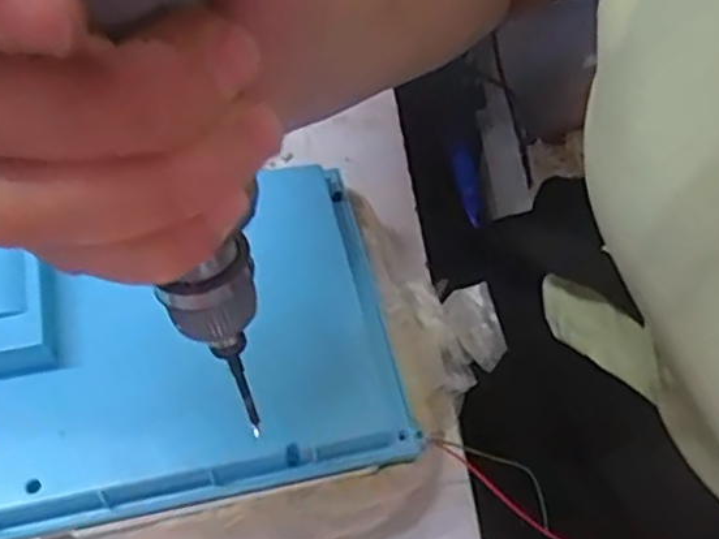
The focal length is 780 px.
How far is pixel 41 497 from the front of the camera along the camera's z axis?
0.241 metres

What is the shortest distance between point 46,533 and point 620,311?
0.272 metres

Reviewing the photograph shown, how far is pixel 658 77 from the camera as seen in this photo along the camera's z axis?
253 millimetres

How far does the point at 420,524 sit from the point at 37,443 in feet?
0.467

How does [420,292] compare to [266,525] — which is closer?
[266,525]

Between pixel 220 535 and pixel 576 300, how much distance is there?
8.90 inches

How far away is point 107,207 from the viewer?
134 millimetres

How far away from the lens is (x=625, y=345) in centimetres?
37.4

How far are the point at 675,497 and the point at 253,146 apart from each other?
38.4 cm

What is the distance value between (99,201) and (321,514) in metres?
0.163

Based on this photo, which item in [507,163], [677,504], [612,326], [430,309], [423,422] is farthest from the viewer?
[507,163]

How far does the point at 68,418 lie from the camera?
9.92 inches

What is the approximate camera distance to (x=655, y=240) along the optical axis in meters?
0.261

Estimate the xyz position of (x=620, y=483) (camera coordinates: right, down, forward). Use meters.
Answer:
(0.156, 0.128, 0.458)

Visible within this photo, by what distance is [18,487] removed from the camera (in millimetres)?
241

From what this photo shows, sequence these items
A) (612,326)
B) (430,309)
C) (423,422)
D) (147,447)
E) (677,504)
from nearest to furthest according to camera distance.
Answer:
1. (147,447)
2. (423,422)
3. (430,309)
4. (612,326)
5. (677,504)

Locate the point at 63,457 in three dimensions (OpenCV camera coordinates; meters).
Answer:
(-0.094, 0.060, 0.247)

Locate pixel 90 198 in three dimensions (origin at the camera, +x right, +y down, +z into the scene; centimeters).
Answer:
(-4.5, -1.2, 13.2)

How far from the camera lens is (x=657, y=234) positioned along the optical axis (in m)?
0.260

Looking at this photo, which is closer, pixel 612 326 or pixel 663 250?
pixel 663 250

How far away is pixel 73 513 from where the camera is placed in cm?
24.7

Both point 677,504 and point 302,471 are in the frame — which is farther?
point 677,504
